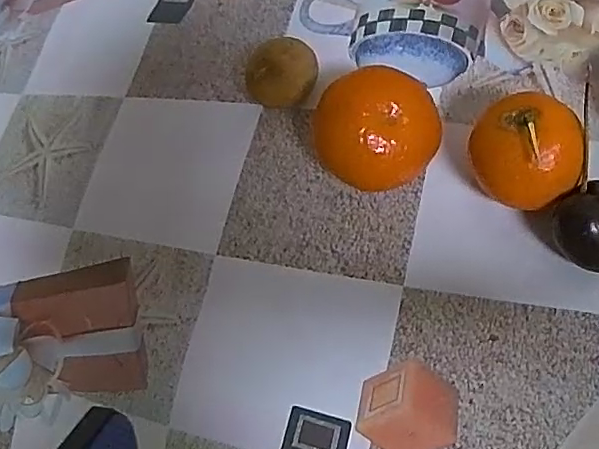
### If the arm carries something sideways from the orange located at [377, 121] to the dark cherry located at [594, 216], which direction does it move across the picture, right or left?
A) right
B) left
A

### Compared with the orange located at [377, 121], which side edge of the frame is the dark cherry located at [594, 216] closer to, left or right?
A) right
B) left
A

### If the robot collected items in top-down order as shown in the photo, which of the orange located at [377, 121] or the dark cherry located at [594, 216] would be collected later?
A) the dark cherry
B) the orange
A

